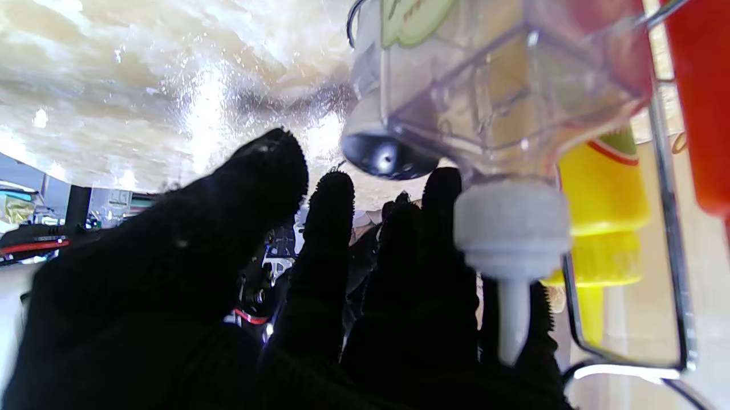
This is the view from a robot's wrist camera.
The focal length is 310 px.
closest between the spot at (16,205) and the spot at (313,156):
The spot at (313,156)
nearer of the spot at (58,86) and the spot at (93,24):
The spot at (93,24)
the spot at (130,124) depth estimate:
33.3 cm
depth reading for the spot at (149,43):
20.0 cm
